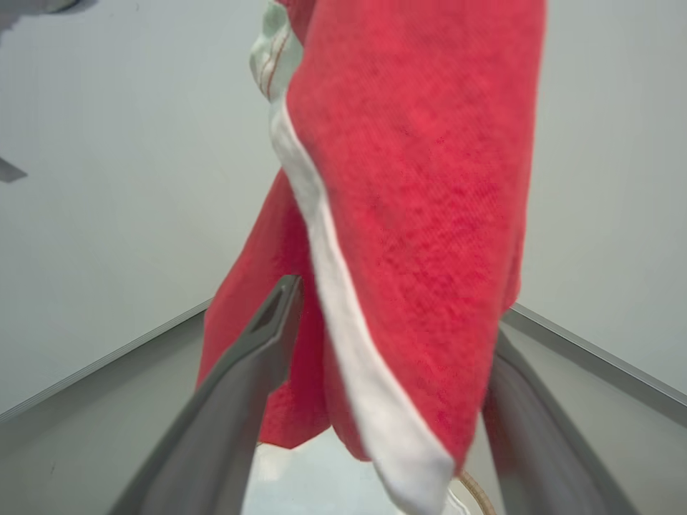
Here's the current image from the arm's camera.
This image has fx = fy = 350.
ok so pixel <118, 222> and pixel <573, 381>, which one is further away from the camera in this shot Probably pixel <573, 381>.
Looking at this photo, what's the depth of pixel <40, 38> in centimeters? Maybe 38 cm.
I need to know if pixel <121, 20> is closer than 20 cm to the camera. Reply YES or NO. NO
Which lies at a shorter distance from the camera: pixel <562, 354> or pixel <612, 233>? It looks like pixel <612, 233> is nearer.
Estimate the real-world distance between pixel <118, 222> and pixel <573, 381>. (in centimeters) I'd say 77 cm.
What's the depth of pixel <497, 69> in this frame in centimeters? Depth: 7 cm.
